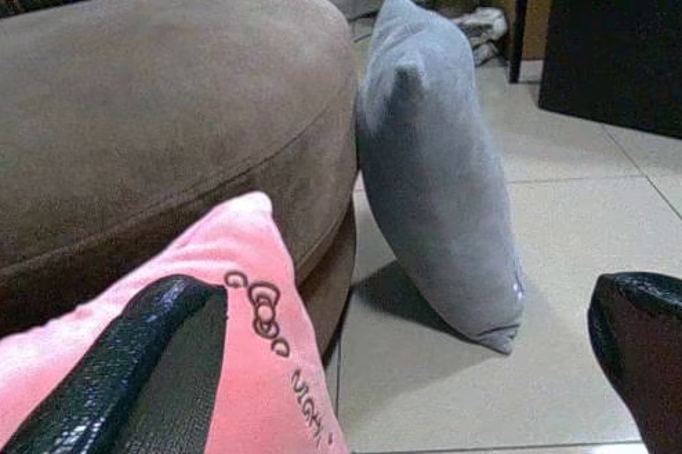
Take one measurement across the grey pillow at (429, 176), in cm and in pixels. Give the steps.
Real size ~ 14.4 cm
Opposite edges: (368, 193), (498, 158)
Apparent size = sqrt((498 - 368)**2 + (193 - 158)**2) = 135 px
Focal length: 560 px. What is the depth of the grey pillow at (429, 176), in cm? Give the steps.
Depth = focal length * real size / apparent size = 560 * 14.4 / 135 = 59.7 cm
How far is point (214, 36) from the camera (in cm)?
46.4
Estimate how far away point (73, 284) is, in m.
0.33
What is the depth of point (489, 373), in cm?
66.6
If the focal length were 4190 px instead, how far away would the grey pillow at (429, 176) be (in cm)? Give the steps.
Depth = focal length * real size / apparent size = 4190 * 14.4 / 135 = 446.9 cm
